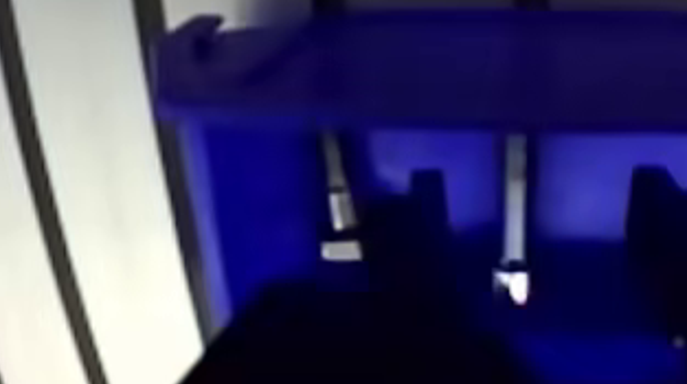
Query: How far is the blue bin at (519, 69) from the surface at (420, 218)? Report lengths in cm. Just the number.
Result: 3.3
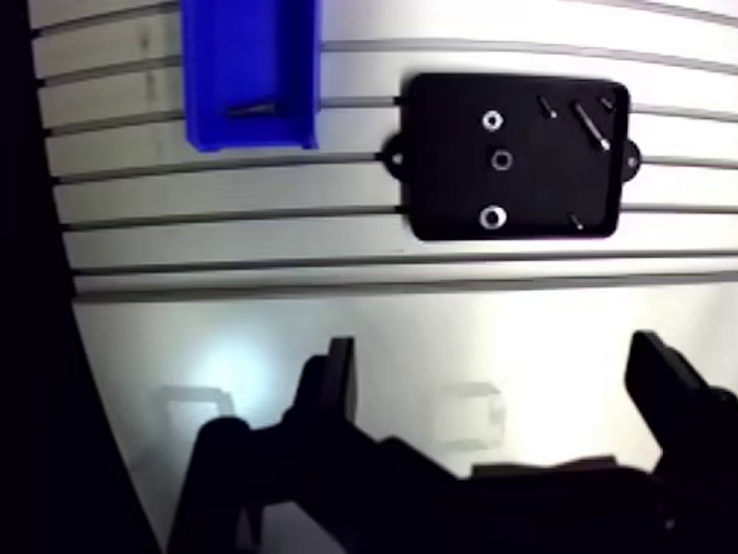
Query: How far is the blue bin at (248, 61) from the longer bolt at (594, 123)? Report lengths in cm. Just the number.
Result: 31.3
